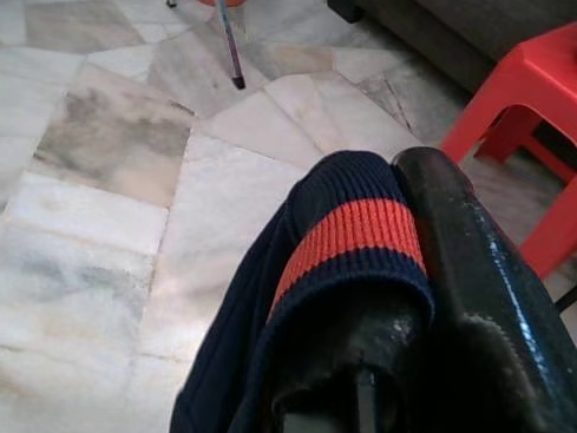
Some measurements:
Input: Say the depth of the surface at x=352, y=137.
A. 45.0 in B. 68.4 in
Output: A
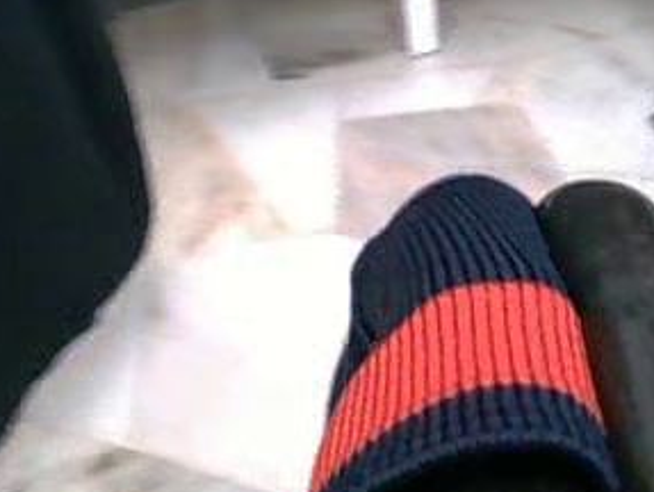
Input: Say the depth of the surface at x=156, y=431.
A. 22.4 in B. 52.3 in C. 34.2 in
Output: C
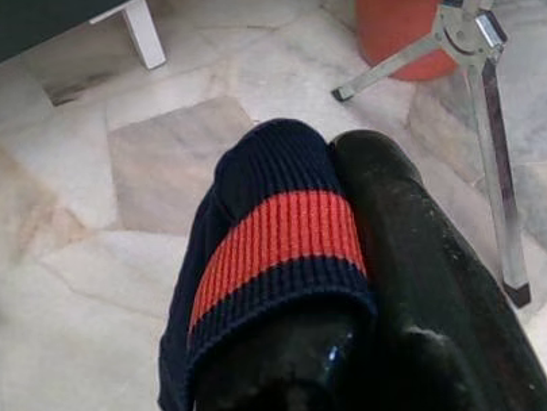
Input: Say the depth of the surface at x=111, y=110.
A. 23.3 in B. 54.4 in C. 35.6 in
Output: C
